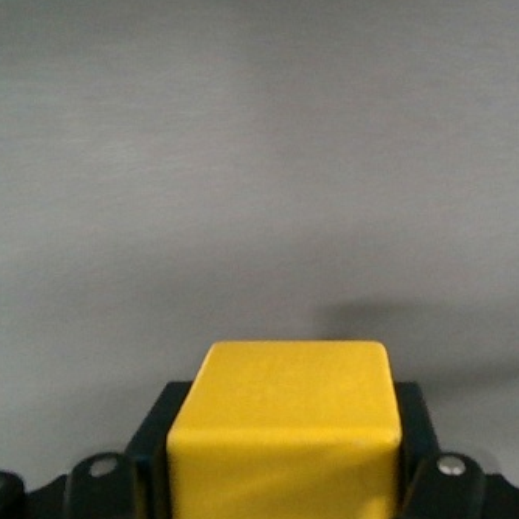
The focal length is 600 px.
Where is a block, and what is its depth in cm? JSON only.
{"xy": [283, 432], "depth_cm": 12.7}
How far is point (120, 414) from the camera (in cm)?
22.0
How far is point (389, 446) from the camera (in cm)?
12.6
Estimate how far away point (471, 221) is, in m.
0.20
